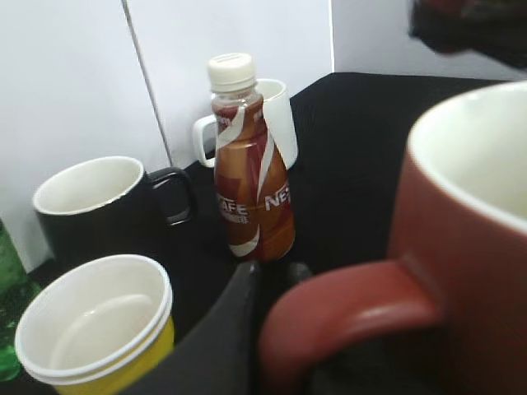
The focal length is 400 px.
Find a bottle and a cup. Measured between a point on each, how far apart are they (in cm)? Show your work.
Bottle: pixel (251, 183), depth ≈ 29.3 cm
Cup: pixel (273, 90), depth ≈ 46.0 cm
Offset in the image plane ≈ 10.8 cm
Depth offset = 46.0 − 29.3 = 16.7 cm
Distance = √(offset in the image plane² + depth offset²) = √(10.8² + 16.7²) = 19.9 cm
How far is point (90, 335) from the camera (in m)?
0.223
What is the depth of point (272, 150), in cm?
30.0
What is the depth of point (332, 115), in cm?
56.2
